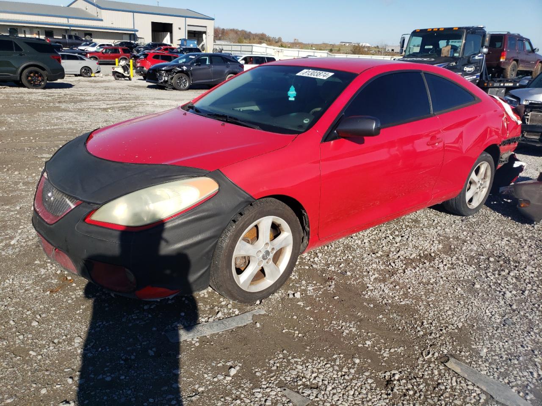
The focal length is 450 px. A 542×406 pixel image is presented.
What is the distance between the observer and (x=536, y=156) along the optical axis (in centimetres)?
849

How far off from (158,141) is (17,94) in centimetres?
1380

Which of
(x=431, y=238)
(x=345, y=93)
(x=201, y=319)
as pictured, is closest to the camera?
(x=201, y=319)

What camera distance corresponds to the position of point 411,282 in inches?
144

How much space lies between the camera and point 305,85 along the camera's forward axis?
3.84 m

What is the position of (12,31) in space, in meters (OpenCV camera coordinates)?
(-18.34, -12.19, 31.92)

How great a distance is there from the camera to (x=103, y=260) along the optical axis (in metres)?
2.62

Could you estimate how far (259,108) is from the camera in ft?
12.4

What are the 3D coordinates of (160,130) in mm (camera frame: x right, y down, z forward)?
(-865, -573, 3533)

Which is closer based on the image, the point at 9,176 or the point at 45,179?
the point at 45,179

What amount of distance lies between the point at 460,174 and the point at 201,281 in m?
3.01

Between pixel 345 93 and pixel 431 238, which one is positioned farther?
pixel 431 238

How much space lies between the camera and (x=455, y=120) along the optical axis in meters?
4.37

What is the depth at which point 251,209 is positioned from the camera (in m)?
2.92

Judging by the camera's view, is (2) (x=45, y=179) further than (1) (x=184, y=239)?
Yes

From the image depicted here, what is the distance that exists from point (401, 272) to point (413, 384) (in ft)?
4.57

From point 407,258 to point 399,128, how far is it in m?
1.17

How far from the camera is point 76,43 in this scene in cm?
4538

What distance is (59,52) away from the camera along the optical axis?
2458cm

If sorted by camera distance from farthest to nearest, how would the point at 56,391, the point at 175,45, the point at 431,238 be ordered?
the point at 175,45
the point at 431,238
the point at 56,391

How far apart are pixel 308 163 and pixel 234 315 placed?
3.85 ft

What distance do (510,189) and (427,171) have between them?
2176 millimetres

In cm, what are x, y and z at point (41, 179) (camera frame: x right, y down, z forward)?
(-168, -18, 330)
